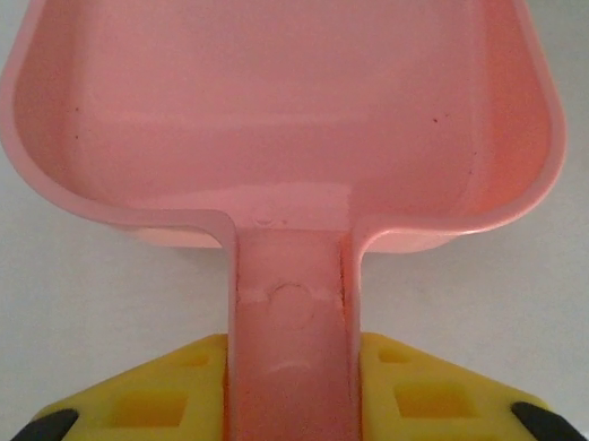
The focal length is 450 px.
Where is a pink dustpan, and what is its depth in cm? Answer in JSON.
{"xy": [306, 98], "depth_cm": 14.0}
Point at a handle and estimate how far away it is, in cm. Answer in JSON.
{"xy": [294, 307], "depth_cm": 8.4}
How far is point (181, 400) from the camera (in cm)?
7.0
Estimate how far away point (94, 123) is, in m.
0.133
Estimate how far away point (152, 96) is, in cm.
13.7
